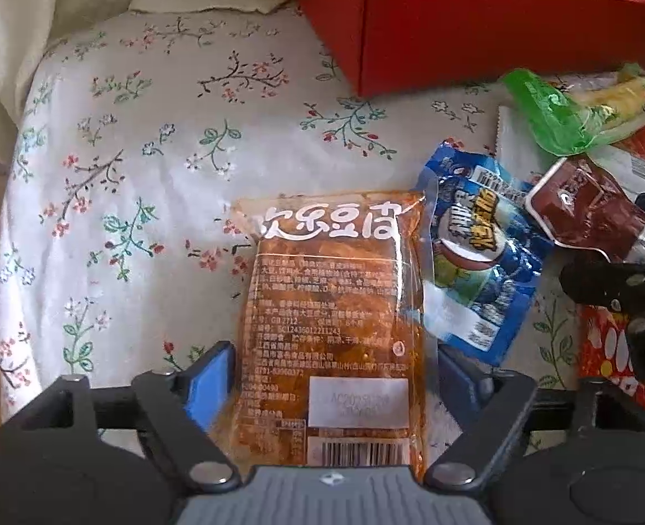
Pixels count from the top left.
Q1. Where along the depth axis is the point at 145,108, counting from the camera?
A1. ~21.7 centimeters.

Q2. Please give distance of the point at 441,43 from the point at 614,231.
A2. ~11.9 centimeters.

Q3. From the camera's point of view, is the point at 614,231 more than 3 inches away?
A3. Yes.

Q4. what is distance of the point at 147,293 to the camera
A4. ~17.2 centimeters.

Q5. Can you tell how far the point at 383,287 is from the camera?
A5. ~13.8 centimeters.

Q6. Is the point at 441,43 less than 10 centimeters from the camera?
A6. No.

